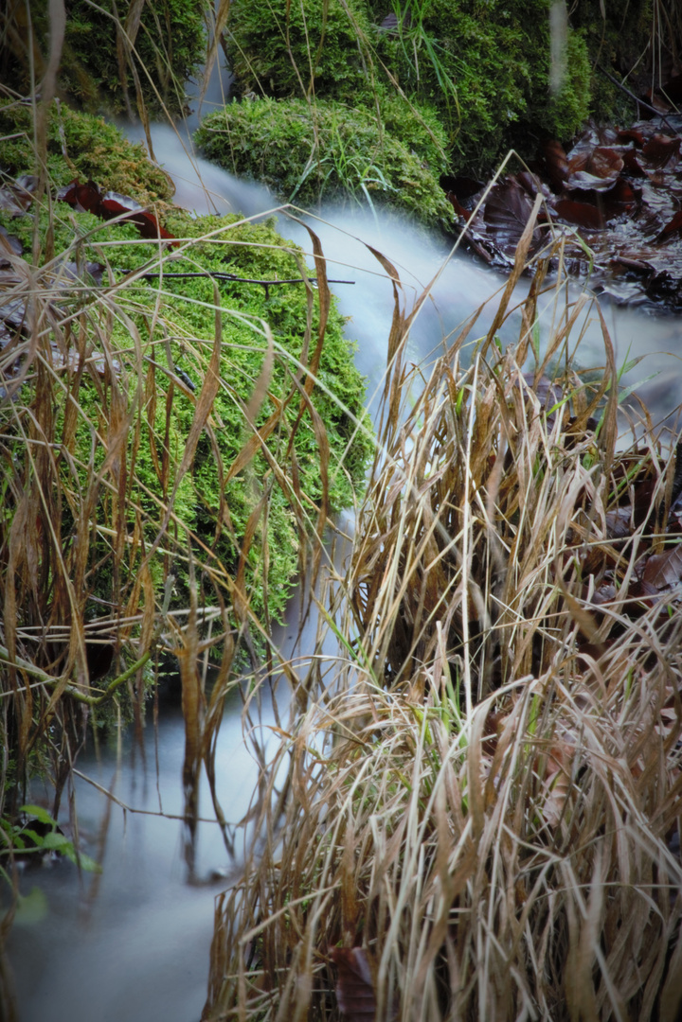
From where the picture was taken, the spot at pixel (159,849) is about 480 mm away.
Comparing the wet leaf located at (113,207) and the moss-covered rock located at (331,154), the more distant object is the moss-covered rock.
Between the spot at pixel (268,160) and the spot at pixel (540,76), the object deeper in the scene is the spot at pixel (540,76).
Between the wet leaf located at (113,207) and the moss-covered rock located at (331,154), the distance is 235 mm.
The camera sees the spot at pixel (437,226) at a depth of 842 mm.
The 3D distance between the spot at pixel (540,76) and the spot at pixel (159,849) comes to 861 mm.
